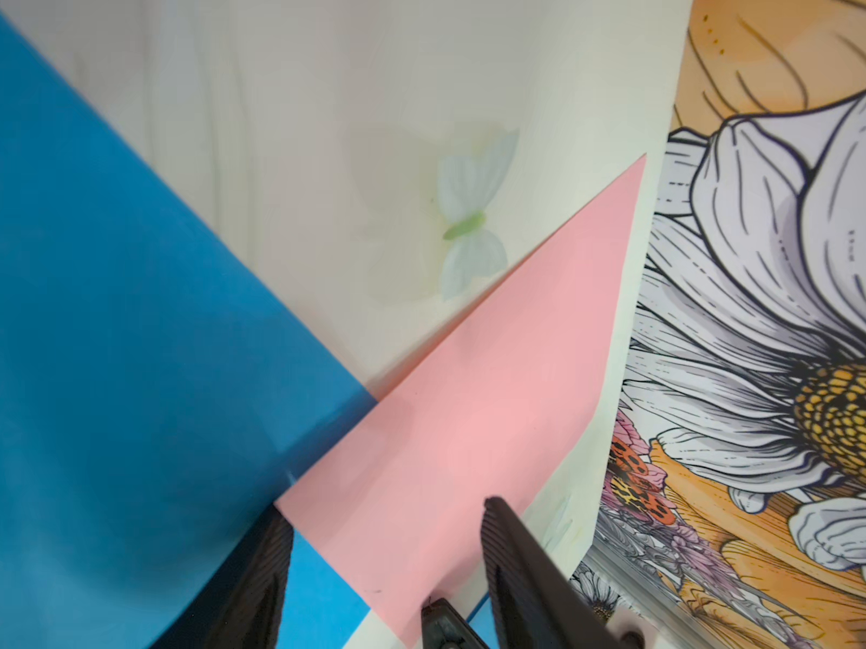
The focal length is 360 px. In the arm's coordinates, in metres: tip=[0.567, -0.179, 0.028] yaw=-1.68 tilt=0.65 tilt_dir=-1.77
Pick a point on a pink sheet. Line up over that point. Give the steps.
Pink sheet: pixel (483, 420)
Where the gripper would land: (356, 471)
Gap right in the picture ≈ 0.061 m
Gap up in the picture ≈ -0.018 m (measured in the arm's xy plane; from this camera angle, the point appears above the landing spot)
Picture right, in the arm's axes = (cos(yaw), sin(yaw)) = (cos(-1.68), sin(-1.68)) = (-0.109, -0.994)
Picture up, in the arm's axes = (-sin(yaw), cos(yaw)) = (0.994, -0.109)
Move = gap right × picture right + gap up × picture up = 0.061 × (-0.109, -0.994) + (-0.018) × (0.994, -0.109) = (-0.025, -0.059) m
Goal = tip + move = (0.567, -0.179) + (-0.025, -0.059) = (0.542, -0.238) m
Distance to move = √((-0.025)² + (-0.059)²) = 0.064 m
Lined up already (within 0.02 m)? 0.064 ≥ 0.02, so no
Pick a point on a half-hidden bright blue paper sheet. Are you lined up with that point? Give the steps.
Half-hidden bright blue paper sheet: pixel (111, 395)
Where the gripper would land: (356, 471)
Gap right in the picture ≈ -0.044 m
Gap up in the picture ≈ 0.052 m
Picture right, in the arm's axes = (cos(yaw), sin(yaw)) = (cos(-1.68), sin(-1.68)) = (-0.109, -0.994)
Picture up, in the arm's axes = (-sin(yaw), cos(yaw)) = (0.994, -0.109)
Move = gap right × picture right + gap up × picture up = -0.044 × (-0.109, -0.994) + 0.052 × (0.994, -0.109) = (0.056, 0.038) m
Goal = tip + move = (0.567, -0.179) + (0.056, 0.038) = (0.623, -0.141) m
Distance to move = √(0.056² + 0.038²) = 0.068 m
Lined up (within 0.02 m)? 0.068 ≥ 0.02, so no
